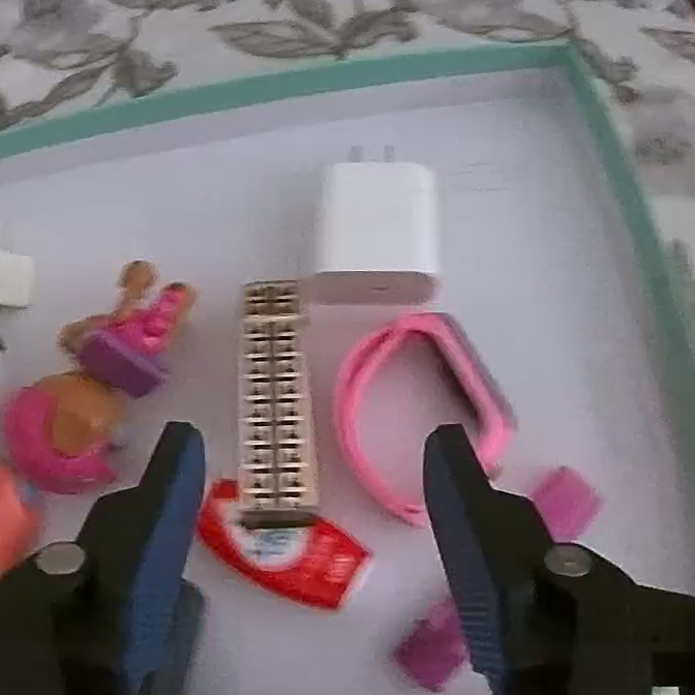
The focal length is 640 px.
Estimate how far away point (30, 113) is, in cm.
28.7
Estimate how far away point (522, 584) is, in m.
0.07
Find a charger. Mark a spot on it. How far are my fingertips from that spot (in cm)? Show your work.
Where the fingertips would meet: at (312, 446), depth ≈ 12.9 cm
Charger: at (379, 236), depth ≈ 20.5 cm
Forward = object depth - fingertip depth = 20.5 - 12.9 = 7.6 cm
Right of the fingertips ≈ 2.2 cm
Down from the fingertips ≈ -4.8 cm
Straight-line distance = √(forward² + right² + down²) = √(7.6² + 2.2² + (-4.8)²) = 9.3 cm
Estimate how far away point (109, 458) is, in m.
0.21
